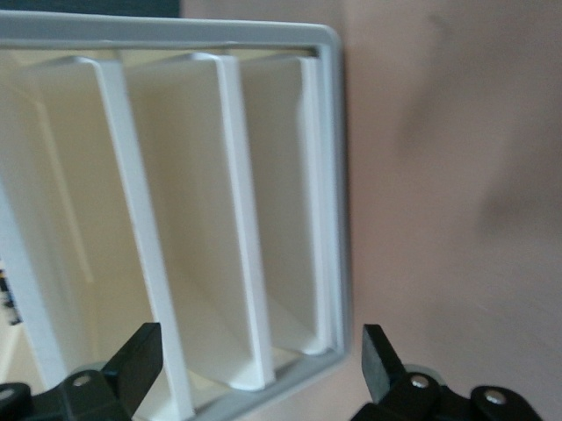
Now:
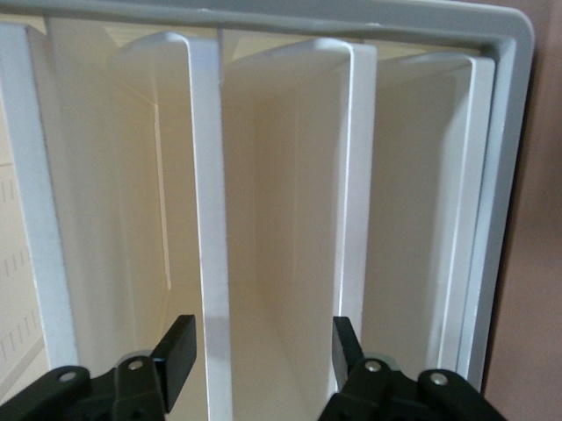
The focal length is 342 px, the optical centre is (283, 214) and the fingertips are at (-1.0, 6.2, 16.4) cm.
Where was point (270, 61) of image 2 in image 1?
[157, 68]
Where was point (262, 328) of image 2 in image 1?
[189, 293]
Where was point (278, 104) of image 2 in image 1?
[167, 98]
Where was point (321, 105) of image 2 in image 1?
[205, 98]
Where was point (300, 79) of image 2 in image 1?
[184, 76]
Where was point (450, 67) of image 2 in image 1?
[290, 65]
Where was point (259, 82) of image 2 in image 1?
[149, 79]
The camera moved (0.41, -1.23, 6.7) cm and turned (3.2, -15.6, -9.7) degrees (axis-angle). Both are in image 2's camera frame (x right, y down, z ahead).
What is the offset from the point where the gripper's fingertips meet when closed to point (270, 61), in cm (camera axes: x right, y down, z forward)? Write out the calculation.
Same point in image 1: (157, 68)
Lens distortion: small
With the camera's turn undone = (157, 68) rotated by (-3.2, 15.6, 9.7) degrees = (279, 87)
Parallax in y = 87 - 61 = 26 px
Pixels from centre = 87 - 214 = -127 px
Depth = (focal length * move down - pixels from centre * move ahead) / parallax = (342 * (-1.23) - (-127) * 6.7) / 26 = (-420.66 - (-850.9)) / 26 = 430.24 / 26 = 16.5 cm
Right of the camera = (x - centre x) * depth / focal length = (270 - 283) * 16.5 / 342 = -0.6 cm
Down from the camera = (y - centre y) * depth / focal length = (61 - 214) * 16.5 / 342 = -7.4 cm
From the fingertips = (right, down, depth) - fingertips = (-0.6, -7.4, 16.5) - (-1.0, 6.2, 16.4) = (0.4, -13.6, 0.1) cm
Would closing now pinch that exact spot? no
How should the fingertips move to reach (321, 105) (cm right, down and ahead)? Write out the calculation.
Same point in image 1: (205, 98)
Lens distortion: small
With the camera's turn undone = (205, 98) rotated by (-3.2, 15.6, 9.7) degrees = (318, 117)
Parallax in y = 117 - 105 = 12 px
Pixels from centre = 117 - 214 = -97 px
Depth = (focal length * move down - pixels from centre * move ahead) / parallax = (342 * (-1.23) - (-97) * 6.7) / 12 = (-420.66 - (-649.9)) / 12 = 229.24 / 12 = 19.1 cm
Right of the camera = (x - centre x) * depth / focal length = (321 - 283) * 19.1 / 342 = 2.1 cm
Down from the camera = (y - centre y) * depth / focal length = (105 - 214) * 19.1 / 342 = -6.1 cm
From the fingertips = (right, down, depth) - fingertips = (2.1, -6.1, 19.1) - (-1.0, 6.2, 16.4) = (3.1, -12.3, 2.7) cm
Would closing now pinch that exact spot? no
